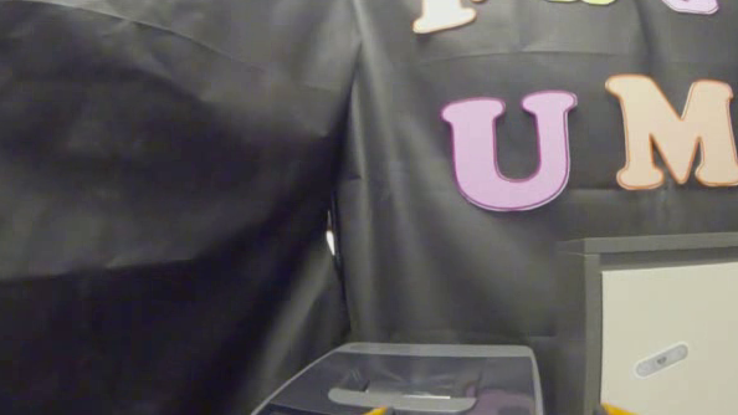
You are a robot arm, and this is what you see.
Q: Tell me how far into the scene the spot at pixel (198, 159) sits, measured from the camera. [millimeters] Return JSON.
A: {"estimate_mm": 393}
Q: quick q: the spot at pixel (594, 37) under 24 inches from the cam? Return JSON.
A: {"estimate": true}
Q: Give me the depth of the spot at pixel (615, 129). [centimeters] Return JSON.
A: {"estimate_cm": 36.2}
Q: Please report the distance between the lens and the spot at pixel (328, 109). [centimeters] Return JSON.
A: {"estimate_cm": 46.9}
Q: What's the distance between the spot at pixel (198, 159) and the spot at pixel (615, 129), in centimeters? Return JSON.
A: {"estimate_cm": 43.1}
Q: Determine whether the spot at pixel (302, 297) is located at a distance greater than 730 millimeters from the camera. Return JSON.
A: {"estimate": false}
